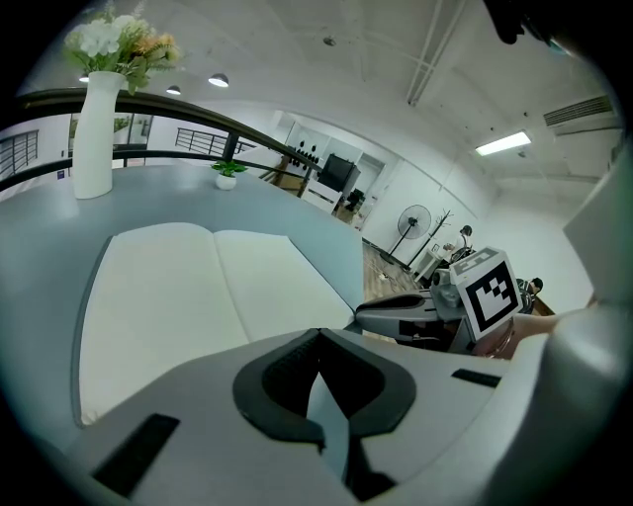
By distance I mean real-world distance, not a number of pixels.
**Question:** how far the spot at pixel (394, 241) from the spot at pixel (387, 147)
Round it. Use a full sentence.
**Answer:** The real-world distance between the spot at pixel (394, 241) and the spot at pixel (387, 147) is approximately 2.1m.

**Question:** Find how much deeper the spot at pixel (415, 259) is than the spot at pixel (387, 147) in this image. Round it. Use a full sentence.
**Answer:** Seen from the camera, the spot at pixel (415, 259) lies further off than the spot at pixel (387, 147) by about 0.6m.

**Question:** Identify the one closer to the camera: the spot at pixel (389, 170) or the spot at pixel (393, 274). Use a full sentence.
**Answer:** In this photo, of the spot at pixel (389, 170) and the spot at pixel (393, 274), the one closer to the camera is the spot at pixel (393, 274).

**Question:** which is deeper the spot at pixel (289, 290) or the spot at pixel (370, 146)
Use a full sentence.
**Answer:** Of the spot at pixel (289, 290) and the spot at pixel (370, 146), the one with the larger depth is the spot at pixel (370, 146).

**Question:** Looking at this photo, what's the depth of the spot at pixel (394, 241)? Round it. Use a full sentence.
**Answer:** From the viewpoint of this photo, the spot at pixel (394, 241) is 3.3m away.

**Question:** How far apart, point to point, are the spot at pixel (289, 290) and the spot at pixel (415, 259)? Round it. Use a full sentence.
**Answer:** The direct distance between the spot at pixel (289, 290) and the spot at pixel (415, 259) works out to 3.9m.

